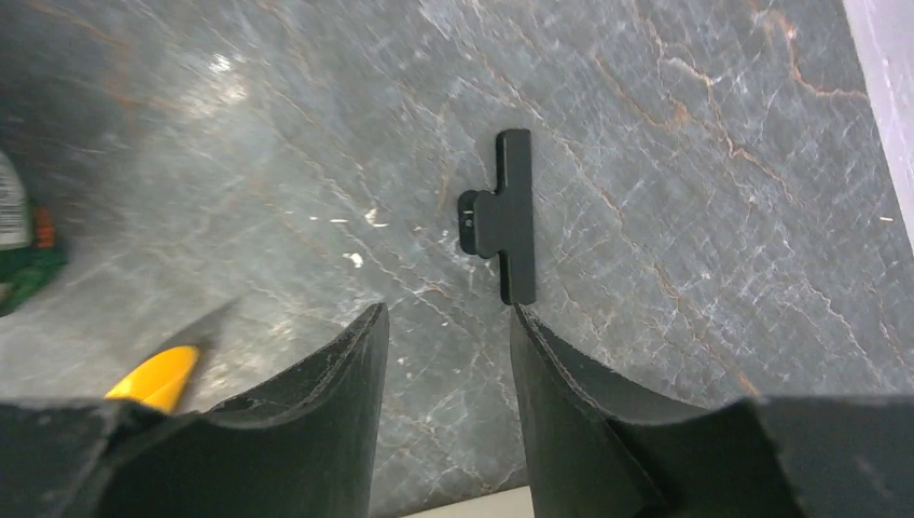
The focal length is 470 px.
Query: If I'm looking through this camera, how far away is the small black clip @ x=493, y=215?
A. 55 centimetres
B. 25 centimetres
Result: B.
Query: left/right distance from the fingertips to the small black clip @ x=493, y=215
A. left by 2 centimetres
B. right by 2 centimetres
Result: B.
